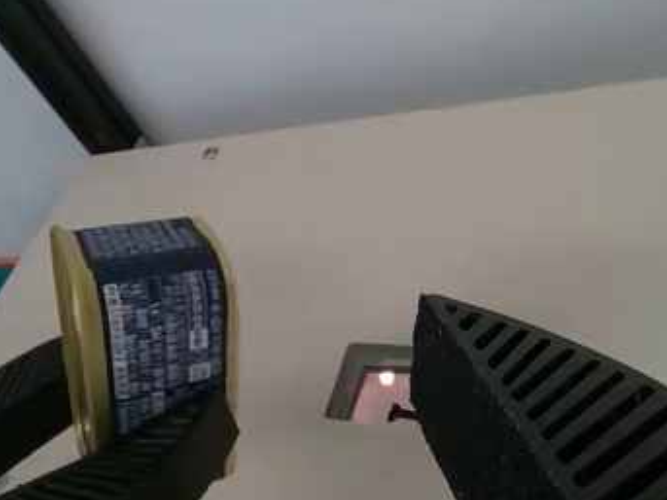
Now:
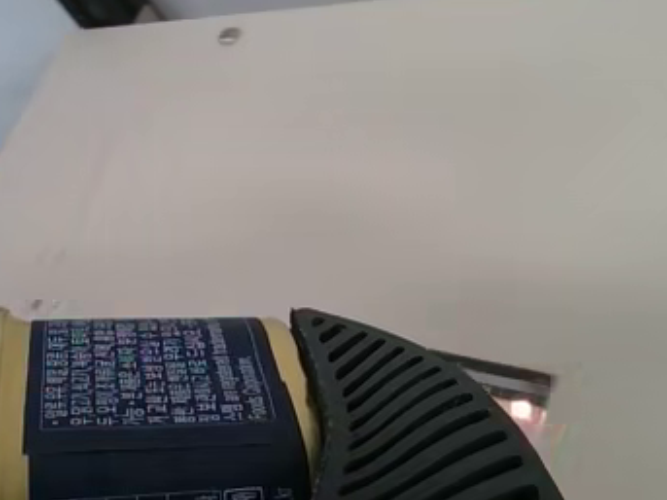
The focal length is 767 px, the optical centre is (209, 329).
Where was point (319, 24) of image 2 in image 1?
[277, 141]
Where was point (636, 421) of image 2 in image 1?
hidden
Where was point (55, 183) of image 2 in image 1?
hidden
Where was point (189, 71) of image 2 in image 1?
[180, 178]
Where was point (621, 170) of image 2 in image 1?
[484, 219]
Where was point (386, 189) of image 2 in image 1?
[330, 246]
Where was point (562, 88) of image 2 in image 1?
[445, 172]
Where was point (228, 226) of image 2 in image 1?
hidden
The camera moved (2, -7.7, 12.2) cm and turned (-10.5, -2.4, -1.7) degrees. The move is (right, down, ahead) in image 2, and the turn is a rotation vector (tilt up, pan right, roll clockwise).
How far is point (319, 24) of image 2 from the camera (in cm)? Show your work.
Same point in image 1: (277, 141)
Lens distortion: small
Without the rotation = (277, 141) rotated by (10.5, 2.4, 1.7) degrees = (323, -15)
Parallax in y = -15 − 24 = -39 px
Pixels from centre = -15 − 329 = -344 px
Depth = (focal length × move down − pixels from centre × move ahead) / parallax = (767 × (-7.7) − (-344) × 12.2) / (-39) = (-5905.9 − (-4196.8)) / (-39) = -1709.1 / (-39) = 43.8 cm
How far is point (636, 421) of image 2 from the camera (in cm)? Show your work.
Same point in image 1: hidden, so can't triangulate
Estimated depth ≈ 25.7 cm
